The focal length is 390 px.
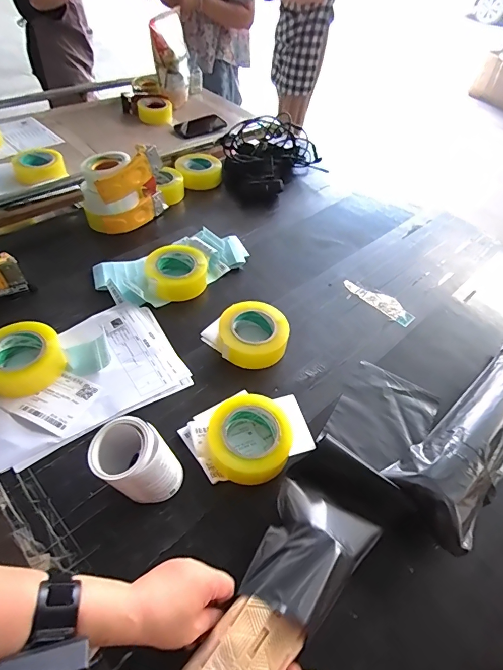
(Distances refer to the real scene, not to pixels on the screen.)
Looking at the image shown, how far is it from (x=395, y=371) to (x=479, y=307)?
292 mm

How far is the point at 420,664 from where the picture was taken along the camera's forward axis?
17.69 inches

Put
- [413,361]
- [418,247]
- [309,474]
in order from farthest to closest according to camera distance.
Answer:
[418,247]
[413,361]
[309,474]

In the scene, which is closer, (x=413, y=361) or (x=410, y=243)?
(x=413, y=361)

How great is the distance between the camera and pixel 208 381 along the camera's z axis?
688mm

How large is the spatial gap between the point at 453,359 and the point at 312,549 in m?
0.482

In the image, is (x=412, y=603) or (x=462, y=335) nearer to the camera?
(x=412, y=603)

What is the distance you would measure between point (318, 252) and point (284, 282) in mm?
138

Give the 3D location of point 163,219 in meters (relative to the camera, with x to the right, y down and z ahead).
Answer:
(-0.227, -0.296, 1.014)

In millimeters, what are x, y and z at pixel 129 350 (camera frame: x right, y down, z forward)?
(-219, 29, 709)

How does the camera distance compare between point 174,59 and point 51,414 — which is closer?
point 51,414

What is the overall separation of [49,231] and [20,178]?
14.6 centimetres

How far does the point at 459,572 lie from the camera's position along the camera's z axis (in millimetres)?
511

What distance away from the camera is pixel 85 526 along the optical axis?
526mm

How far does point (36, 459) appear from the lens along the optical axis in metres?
0.580

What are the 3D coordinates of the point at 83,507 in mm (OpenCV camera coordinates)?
(-230, 236, 542)

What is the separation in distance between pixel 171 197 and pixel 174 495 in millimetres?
756

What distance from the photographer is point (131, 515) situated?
53.6 centimetres

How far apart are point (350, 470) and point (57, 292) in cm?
65.3

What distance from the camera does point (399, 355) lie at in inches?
29.40

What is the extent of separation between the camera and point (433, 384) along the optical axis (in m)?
0.713

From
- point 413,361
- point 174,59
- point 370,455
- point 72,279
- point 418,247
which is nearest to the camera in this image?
point 370,455

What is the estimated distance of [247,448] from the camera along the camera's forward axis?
23.97 inches
